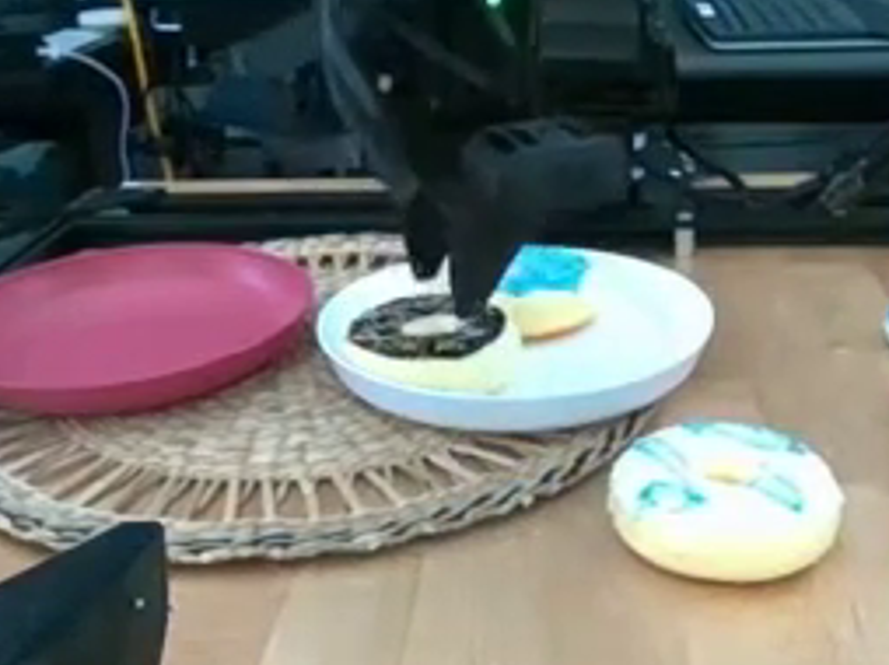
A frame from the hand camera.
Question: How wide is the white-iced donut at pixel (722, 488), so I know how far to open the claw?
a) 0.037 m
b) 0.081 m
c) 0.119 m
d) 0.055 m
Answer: b) 0.081 m

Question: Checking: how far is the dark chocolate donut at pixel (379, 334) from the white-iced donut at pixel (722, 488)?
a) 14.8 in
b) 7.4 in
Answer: b) 7.4 in

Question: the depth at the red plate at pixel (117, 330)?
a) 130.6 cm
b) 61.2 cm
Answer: b) 61.2 cm

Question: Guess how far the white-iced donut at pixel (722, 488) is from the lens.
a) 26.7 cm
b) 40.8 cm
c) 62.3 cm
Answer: b) 40.8 cm

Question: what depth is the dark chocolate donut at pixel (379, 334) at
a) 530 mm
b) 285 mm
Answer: a) 530 mm

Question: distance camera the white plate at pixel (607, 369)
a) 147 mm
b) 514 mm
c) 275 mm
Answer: b) 514 mm

